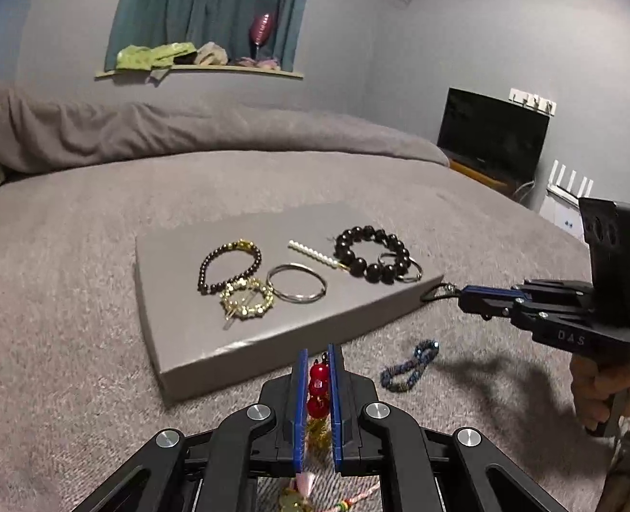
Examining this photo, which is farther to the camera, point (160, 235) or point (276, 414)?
point (160, 235)

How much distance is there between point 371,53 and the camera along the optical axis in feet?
7.389

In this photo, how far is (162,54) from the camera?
144.9cm

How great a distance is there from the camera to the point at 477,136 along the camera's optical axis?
4.948ft

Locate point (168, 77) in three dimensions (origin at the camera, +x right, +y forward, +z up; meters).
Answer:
(-1.014, 1.610, 1.275)

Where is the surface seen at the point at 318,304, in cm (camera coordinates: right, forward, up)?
(0.3, 22.4, -3.7)

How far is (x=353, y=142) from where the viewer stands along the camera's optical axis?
3.051 ft

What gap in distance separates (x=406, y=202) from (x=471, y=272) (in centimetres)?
25.6

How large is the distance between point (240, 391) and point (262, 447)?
137 mm

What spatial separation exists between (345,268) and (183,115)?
75.7 centimetres

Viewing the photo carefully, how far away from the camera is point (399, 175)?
0.783 meters

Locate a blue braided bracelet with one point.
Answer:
(407, 366)

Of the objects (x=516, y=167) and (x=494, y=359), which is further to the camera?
(x=516, y=167)

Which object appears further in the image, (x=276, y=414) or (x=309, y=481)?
(x=309, y=481)

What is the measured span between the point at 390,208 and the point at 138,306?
17.35 inches

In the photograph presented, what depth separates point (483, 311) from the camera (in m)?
0.196

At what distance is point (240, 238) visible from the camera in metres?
0.289

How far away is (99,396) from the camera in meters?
0.149
